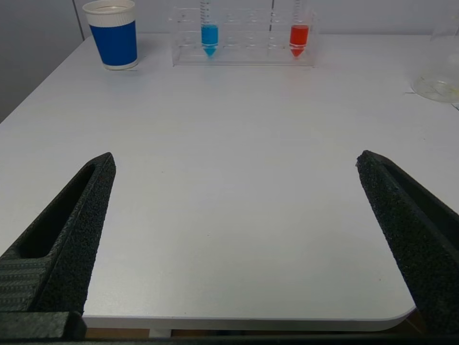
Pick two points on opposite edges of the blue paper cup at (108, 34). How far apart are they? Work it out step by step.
Real size: about 6.3 cm
Endpoints: (93, 35), (135, 33)
Size in pixels = sqrt((135 - 93)^2 + (35 - 33)^2) = 42 px
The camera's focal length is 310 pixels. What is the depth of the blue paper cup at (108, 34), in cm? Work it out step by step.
Depth = focal length * real size / size in pixels = 310 * 6.3 / 42 = 46.5 cm
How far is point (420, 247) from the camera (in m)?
0.084
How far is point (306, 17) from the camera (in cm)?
59.9
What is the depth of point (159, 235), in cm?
25.9
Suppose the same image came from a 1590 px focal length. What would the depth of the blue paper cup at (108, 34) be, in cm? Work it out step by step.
Depth = focal length * real size / size in pixels = 1590 * 6.3 / 42 = 238.5 cm
